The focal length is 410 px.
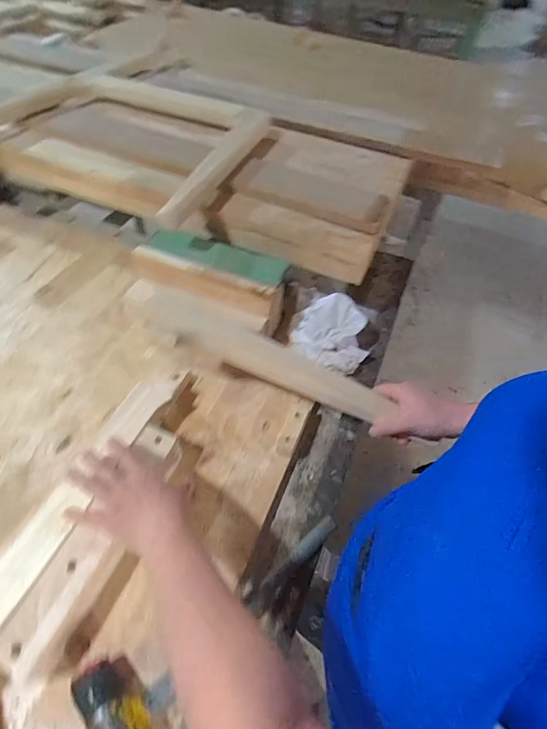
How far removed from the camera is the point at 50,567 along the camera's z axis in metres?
0.447

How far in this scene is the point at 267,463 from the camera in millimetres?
594

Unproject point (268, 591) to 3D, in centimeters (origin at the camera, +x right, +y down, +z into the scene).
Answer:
(-0.6, 28.0, 50.4)

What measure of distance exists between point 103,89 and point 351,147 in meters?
0.553

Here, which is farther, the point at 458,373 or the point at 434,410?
the point at 458,373

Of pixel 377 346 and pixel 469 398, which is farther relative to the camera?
pixel 469 398

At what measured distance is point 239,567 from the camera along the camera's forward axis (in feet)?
1.643

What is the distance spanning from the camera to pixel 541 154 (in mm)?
1050

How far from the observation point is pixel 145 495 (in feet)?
1.388

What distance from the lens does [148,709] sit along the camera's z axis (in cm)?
40.6

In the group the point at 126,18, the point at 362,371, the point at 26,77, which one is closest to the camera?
the point at 362,371

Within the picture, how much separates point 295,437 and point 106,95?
0.850 m

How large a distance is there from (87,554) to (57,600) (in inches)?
1.96

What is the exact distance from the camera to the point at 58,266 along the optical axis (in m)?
0.822

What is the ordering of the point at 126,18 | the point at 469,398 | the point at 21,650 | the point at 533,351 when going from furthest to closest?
the point at 126,18
the point at 533,351
the point at 469,398
the point at 21,650

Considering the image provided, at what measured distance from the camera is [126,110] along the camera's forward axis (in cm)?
89.4

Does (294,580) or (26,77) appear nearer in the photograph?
(294,580)

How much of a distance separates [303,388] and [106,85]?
2.719 feet

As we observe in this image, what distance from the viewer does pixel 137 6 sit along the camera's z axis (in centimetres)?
209.3

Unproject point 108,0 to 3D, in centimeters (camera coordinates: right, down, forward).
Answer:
(-85.5, -188.0, 211.2)

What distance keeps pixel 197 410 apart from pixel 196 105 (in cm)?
68.2

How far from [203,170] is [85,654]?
2.412ft

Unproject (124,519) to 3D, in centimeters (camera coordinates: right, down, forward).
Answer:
(-15.2, 15.8, 41.7)
